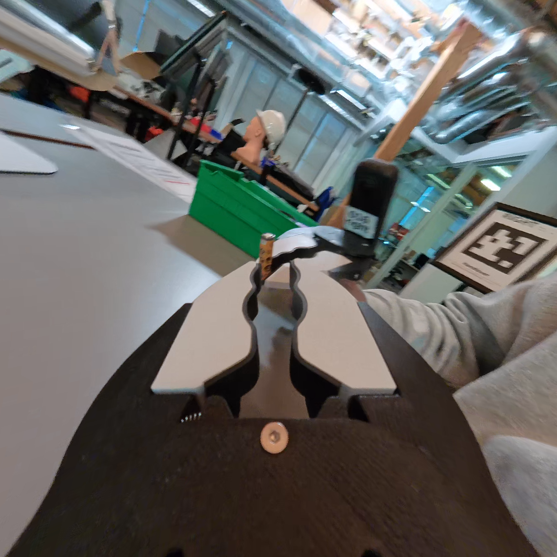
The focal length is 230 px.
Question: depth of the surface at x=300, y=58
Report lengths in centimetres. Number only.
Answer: 442.3

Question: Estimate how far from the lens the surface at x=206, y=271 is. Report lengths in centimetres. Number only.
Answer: 31.9

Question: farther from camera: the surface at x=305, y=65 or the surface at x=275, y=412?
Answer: surface at x=305, y=65

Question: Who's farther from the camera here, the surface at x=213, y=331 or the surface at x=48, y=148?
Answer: surface at x=48, y=148

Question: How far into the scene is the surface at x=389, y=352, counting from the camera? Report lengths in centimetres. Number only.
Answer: 7.3

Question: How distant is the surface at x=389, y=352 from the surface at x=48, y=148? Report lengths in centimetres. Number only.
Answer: 53.3

